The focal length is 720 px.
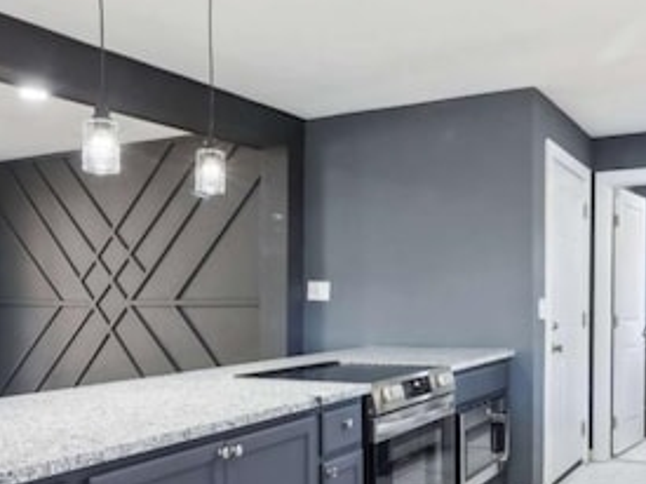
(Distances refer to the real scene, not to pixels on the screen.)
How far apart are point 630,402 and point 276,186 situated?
3159mm

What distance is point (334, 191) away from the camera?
4600 millimetres

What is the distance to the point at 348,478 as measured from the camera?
2467mm

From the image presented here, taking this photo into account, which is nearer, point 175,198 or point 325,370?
point 325,370

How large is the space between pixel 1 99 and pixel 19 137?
3.44 feet

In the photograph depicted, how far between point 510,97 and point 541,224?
28.1 inches

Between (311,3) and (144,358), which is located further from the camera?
(144,358)

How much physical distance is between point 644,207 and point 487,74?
8.85ft

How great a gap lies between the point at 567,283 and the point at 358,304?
1.30 metres

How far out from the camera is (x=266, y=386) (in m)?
2.56

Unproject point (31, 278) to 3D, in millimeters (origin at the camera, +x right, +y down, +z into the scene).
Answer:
(-2408, 336, 6322)

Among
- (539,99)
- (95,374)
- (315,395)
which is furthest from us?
(95,374)

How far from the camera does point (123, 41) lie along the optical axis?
344 cm

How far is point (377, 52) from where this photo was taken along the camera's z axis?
3.51 metres

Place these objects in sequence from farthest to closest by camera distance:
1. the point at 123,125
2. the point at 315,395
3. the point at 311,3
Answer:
the point at 123,125
the point at 311,3
the point at 315,395

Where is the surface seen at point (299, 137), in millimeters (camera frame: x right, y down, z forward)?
(-130, -642, 4727)

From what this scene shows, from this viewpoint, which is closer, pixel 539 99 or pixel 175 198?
pixel 539 99

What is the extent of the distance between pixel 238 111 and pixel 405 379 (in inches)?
83.4

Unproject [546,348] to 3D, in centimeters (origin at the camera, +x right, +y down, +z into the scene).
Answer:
(127, 61, 398)

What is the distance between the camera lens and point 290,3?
9.82 ft

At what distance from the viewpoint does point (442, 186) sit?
4.20 m

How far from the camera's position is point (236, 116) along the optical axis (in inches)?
168

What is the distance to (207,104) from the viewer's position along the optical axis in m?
4.10
